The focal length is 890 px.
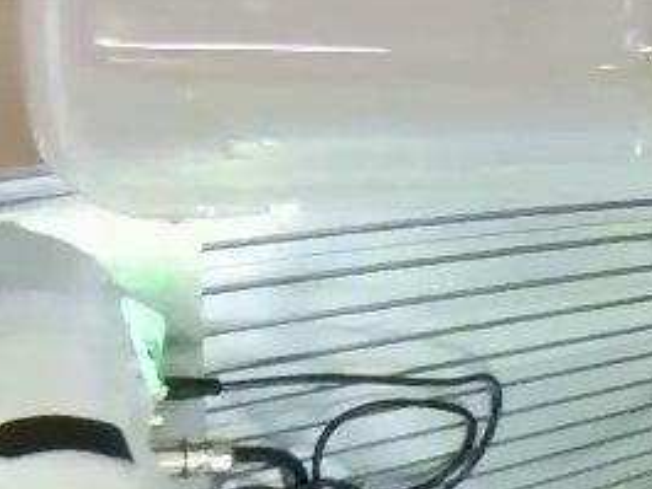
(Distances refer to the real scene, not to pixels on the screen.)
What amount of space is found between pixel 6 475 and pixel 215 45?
186 millimetres

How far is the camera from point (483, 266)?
2.089 ft

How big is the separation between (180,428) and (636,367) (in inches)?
16.55

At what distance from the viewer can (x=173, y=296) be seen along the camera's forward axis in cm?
54.1

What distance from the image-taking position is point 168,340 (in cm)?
54.9

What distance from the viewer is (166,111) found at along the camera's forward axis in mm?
355

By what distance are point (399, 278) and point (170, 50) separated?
1.006 ft

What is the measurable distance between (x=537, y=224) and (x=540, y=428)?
19.8 centimetres

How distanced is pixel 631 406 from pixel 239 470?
1.256 feet

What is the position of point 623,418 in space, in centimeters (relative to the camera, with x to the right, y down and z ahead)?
(27.4, 15.8, 78.0)

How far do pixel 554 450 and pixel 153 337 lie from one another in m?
0.402

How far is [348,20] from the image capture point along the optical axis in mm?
369

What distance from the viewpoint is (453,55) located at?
395 millimetres

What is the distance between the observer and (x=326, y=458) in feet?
2.140

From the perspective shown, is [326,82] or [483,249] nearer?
[326,82]

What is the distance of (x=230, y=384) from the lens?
0.572m

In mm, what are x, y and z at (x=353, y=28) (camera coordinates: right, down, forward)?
(10, -92, 372)

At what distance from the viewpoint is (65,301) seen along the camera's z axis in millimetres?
460

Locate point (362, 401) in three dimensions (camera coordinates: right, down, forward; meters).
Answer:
(0.026, 0.115, 0.645)
